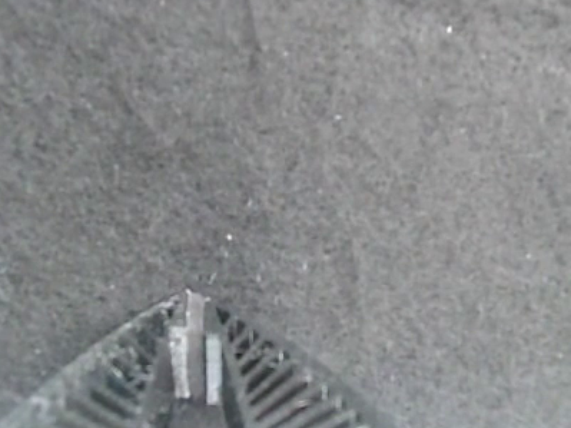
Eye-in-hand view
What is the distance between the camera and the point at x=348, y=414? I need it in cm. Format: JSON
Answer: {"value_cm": 9.3}
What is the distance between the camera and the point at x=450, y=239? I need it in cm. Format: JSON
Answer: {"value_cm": 12.6}
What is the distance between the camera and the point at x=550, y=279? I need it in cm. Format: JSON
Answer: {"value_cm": 12.8}
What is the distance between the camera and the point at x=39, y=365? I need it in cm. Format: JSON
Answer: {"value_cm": 12.2}
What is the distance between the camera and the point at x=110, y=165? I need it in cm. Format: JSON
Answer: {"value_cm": 12.1}
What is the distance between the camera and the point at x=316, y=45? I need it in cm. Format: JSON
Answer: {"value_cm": 12.2}
